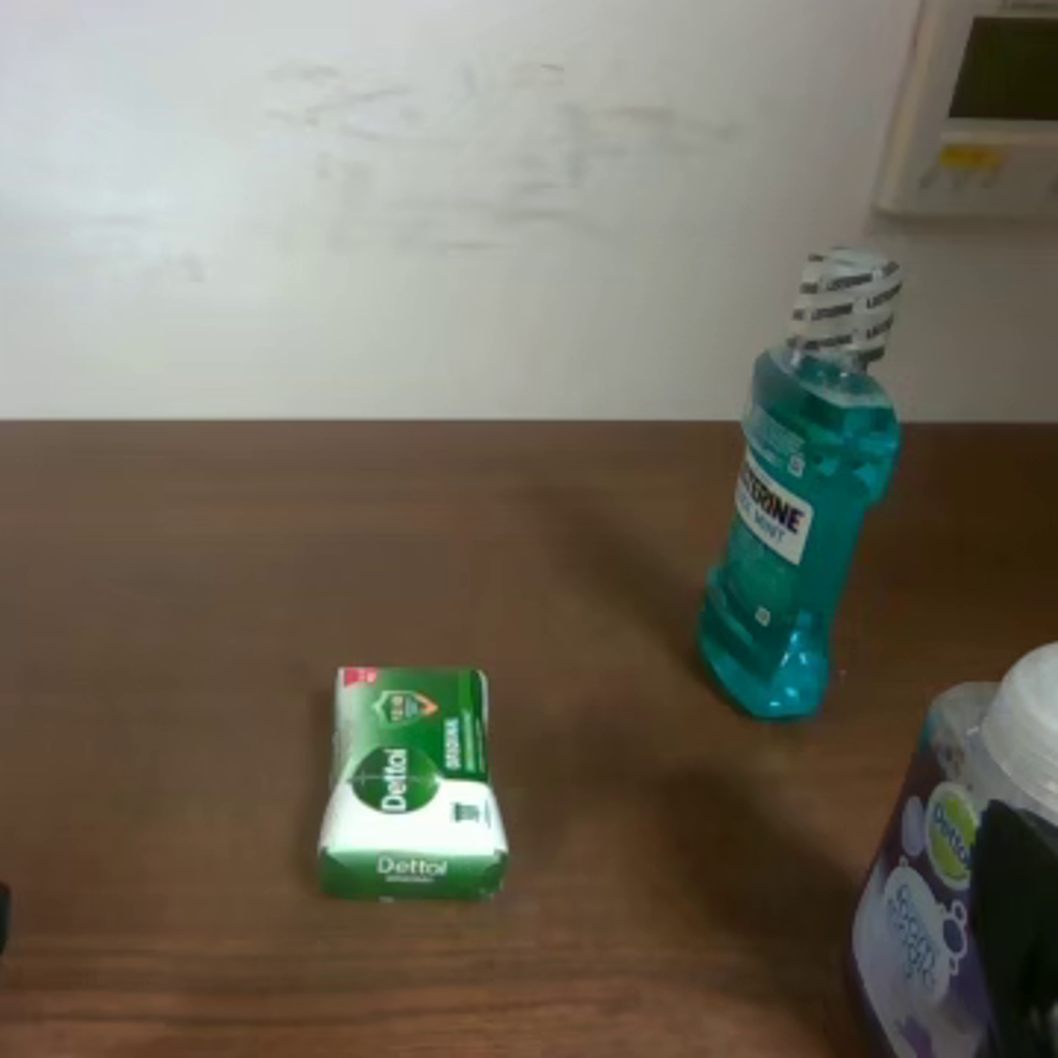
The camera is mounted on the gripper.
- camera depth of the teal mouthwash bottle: 0.33m
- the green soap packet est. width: 0.05m
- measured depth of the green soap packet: 0.28m
